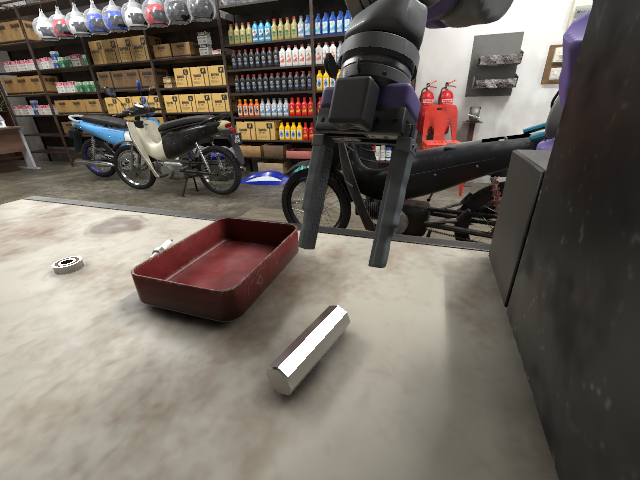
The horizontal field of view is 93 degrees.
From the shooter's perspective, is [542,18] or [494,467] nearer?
[494,467]

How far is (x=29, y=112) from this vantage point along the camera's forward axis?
18.242 feet

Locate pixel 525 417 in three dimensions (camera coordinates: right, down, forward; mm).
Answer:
(159, 138, 237)

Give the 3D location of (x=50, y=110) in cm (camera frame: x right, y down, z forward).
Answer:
(-472.2, -226.9, 536.5)

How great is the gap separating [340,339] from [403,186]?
0.169 metres

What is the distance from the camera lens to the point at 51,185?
4.407 m

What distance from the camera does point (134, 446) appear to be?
225 millimetres

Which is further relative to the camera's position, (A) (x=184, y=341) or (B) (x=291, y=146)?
(B) (x=291, y=146)

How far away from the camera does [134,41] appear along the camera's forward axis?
429.9 cm

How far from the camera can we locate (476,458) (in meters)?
0.212

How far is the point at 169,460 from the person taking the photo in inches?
8.50

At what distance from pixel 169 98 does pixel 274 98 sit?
1.692m

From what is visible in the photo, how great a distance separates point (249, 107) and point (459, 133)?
107.53 inches

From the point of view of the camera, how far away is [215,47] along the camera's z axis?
4.281 metres

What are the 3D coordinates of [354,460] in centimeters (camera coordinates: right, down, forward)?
(2.4, 15.3, 21.3)

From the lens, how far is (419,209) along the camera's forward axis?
1866mm

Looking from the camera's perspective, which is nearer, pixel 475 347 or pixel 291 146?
pixel 475 347

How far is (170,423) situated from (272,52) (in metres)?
4.339

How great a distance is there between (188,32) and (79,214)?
479.1 centimetres

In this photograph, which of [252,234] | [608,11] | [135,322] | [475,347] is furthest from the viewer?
[252,234]

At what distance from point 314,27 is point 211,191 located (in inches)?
94.38

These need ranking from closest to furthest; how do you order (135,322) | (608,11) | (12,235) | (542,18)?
(608,11) → (135,322) → (12,235) → (542,18)

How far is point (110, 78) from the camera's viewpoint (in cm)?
467.0
